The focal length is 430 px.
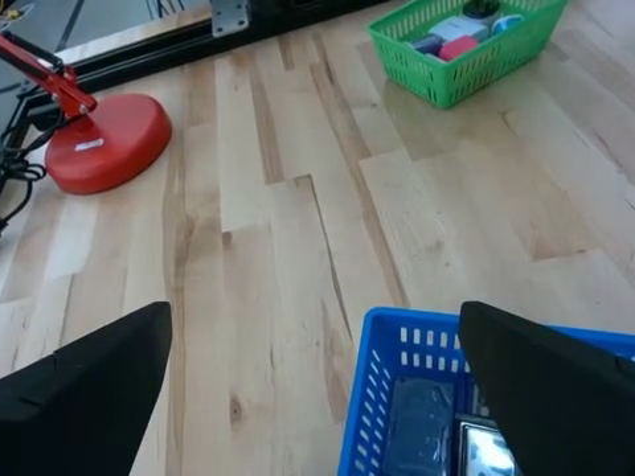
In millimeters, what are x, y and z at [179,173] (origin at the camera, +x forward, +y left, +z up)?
(431, 143, 66)

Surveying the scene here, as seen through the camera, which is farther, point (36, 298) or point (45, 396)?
point (36, 298)

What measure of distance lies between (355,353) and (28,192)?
38.0cm

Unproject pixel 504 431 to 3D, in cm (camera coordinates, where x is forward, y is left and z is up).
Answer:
(9.3, -3.9, -4.1)

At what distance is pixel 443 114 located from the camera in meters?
0.41

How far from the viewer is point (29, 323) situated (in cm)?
34.5

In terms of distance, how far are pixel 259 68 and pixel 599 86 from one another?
1.158 feet

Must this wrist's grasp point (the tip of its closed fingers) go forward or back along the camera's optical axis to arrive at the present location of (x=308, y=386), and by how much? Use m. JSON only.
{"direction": "forward", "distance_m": 0.165}

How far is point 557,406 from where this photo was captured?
7.9 centimetres

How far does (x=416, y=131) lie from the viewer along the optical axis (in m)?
0.40

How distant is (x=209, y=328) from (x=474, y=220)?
0.703ft

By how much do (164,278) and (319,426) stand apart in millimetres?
178

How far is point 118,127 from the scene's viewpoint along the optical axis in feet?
1.50

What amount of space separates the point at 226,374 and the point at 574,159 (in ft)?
1.02

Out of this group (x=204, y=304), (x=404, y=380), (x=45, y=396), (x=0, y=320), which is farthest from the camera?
(x=0, y=320)

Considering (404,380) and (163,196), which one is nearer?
(404,380)

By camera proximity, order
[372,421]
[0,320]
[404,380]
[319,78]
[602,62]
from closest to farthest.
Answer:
[372,421], [404,380], [0,320], [602,62], [319,78]

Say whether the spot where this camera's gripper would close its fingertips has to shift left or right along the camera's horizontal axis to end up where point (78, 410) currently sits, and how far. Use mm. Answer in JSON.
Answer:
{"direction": "left", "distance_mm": 37}

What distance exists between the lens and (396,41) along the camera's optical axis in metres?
0.41

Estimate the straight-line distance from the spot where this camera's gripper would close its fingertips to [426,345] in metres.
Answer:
0.15

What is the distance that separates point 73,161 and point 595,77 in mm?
514

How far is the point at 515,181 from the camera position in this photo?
34.8cm

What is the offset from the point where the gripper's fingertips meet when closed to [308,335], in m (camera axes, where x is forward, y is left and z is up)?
(0.187, 0.007, -0.047)

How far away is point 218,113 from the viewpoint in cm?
48.4

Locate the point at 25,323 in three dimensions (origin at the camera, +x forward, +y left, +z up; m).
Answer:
(0.346, 0.252, -0.074)

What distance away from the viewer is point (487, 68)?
0.40 meters
